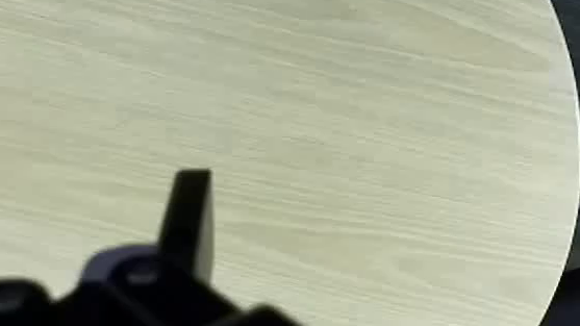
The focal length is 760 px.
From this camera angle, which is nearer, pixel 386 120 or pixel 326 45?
pixel 326 45

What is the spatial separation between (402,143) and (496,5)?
140 millimetres

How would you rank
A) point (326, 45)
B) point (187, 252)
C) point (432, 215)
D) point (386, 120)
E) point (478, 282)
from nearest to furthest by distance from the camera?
point (187, 252), point (326, 45), point (386, 120), point (432, 215), point (478, 282)

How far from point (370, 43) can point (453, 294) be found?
28.4cm

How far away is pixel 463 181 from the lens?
2.246 feet

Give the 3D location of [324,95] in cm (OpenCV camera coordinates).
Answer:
(2.8, -5.7, 63.2)

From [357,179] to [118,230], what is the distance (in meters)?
0.221

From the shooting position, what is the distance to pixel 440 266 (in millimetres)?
735

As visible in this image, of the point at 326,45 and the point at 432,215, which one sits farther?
the point at 432,215

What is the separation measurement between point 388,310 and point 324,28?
308mm

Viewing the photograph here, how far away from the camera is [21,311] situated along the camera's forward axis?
10.4 cm

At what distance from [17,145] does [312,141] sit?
0.823 feet

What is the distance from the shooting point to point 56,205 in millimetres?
676

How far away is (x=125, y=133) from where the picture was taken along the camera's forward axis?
642 millimetres

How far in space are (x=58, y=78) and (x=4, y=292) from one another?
21.00 inches

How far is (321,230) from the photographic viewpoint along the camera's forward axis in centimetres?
70.9

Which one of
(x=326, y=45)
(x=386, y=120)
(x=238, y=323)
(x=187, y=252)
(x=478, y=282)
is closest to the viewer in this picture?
(x=238, y=323)

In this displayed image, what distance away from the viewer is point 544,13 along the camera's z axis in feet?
1.968

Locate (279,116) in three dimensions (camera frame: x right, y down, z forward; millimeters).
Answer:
(-9, -40, 641)

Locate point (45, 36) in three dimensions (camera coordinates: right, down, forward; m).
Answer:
(-0.192, -0.099, 0.591)

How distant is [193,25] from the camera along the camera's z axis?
1.946ft

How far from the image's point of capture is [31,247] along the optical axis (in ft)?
2.292

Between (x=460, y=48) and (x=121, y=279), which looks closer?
(x=121, y=279)
